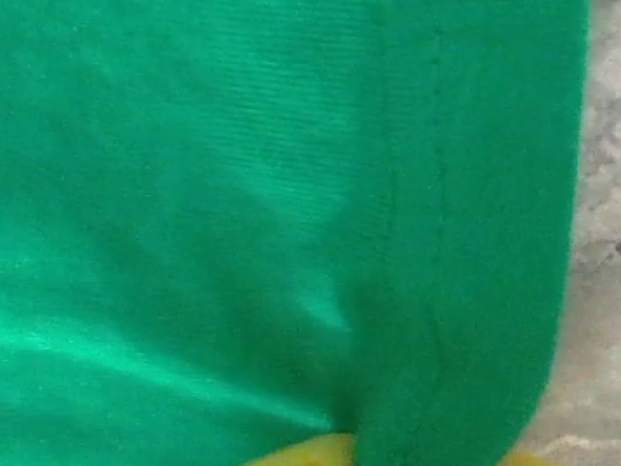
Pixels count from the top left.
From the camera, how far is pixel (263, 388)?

0.091m

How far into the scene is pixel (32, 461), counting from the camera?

0.106m

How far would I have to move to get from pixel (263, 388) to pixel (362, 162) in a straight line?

0.035m

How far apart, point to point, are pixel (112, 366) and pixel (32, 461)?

0.024m

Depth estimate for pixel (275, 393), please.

0.091m

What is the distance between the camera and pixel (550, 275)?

0.074m

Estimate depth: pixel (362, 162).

0.075m

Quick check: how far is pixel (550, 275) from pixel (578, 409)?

0.022m

